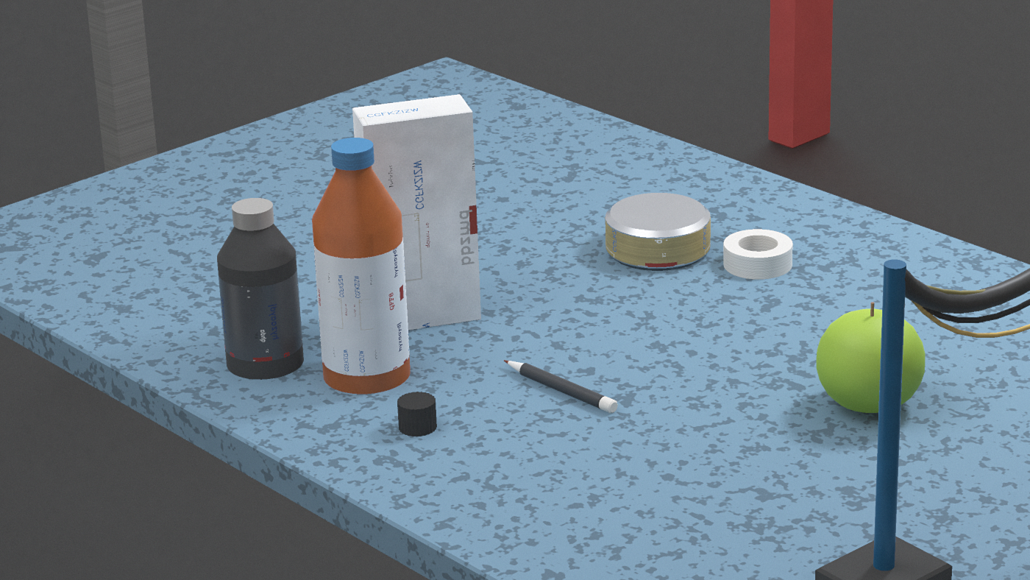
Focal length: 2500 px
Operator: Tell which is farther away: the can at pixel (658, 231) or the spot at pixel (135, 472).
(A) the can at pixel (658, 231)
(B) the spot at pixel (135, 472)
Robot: (B)
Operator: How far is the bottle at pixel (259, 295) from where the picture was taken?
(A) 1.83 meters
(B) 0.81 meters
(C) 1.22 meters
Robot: (A)
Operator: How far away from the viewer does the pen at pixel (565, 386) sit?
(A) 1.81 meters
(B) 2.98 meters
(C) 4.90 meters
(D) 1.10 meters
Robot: (A)
